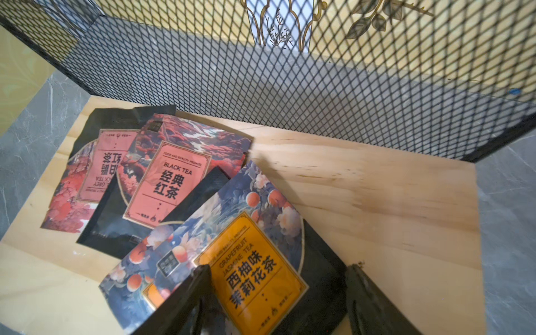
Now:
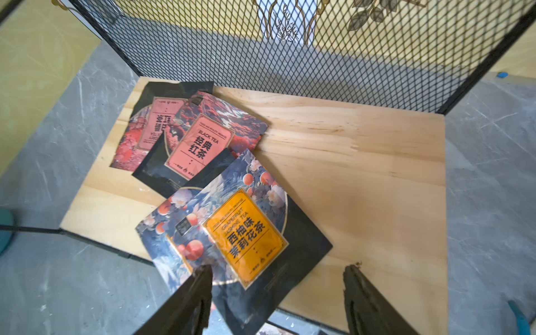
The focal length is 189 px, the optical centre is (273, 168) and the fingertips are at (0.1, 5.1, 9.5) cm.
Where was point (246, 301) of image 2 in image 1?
out of view
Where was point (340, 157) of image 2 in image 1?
[338, 218]
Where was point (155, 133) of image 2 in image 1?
[102, 177]
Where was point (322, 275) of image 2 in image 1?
out of view
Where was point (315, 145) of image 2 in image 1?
[307, 200]
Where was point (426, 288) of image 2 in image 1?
out of view
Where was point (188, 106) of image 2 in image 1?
[144, 135]
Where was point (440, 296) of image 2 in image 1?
out of view
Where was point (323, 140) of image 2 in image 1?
[317, 193]
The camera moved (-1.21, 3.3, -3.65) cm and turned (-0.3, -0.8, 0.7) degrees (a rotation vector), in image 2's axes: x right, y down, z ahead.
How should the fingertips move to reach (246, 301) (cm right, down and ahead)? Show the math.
Same point in image 1: out of view, so can't triangulate
Depth ≈ 11.7 cm
Right of the camera ≈ -1.7 cm
Down from the camera ≈ 7.7 cm
From the fingertips = (right, down, depth) - fingertips = (-1.7, 7.7, 11.7) - (0.1, 5.1, 9.5) = (-1.8, 2.6, 2.2) cm
Between the fingers? no
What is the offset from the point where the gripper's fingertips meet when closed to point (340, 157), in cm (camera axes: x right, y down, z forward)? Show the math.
Same point in image 1: (338, 218)
Lens distortion: small
Corrected for the turn = (338, 218) rotated by (0.3, 0.8, -0.7) degrees = (341, 216)
Disparity in y = 216 - 157 = 59 px
Pixels from centre = 216 - 168 = 48 px
Depth = (focal length · move down - pixels from centre · move ahead) / disparity = (189 · 3.3 - 48 · (-3.65)) / 59 = (623.7 - (-175.2)) / 59 = 798.9 / 59 = 13.5 cm
Right of the camera = (x - centre x) · depth / focal length = (340 - 273) · 13.5 / 189 = 4.8 cm
Down from the camera = (y - centre y) · depth / focal length = (157 - 168) · 13.5 / 189 = -0.8 cm
From the fingertips = (right, down, depth) - fingertips = (4.8, -0.8, 13.5) - (0.1, 5.1, 9.5) = (4.7, -5.9, 4.0) cm
Between the fingers? no
